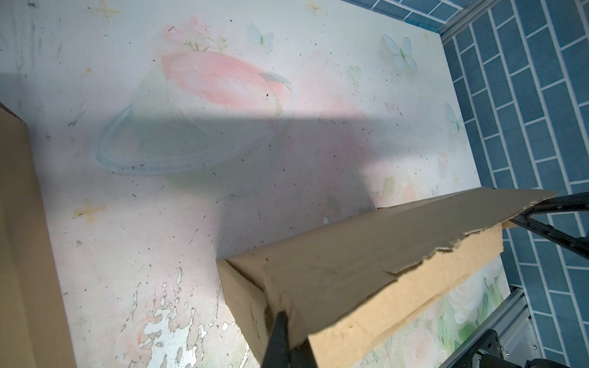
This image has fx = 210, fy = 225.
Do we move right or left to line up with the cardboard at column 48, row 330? Left, I think.
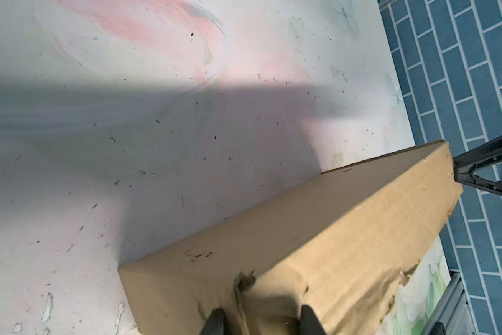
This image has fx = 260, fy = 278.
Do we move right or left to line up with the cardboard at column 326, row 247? Right, I think.
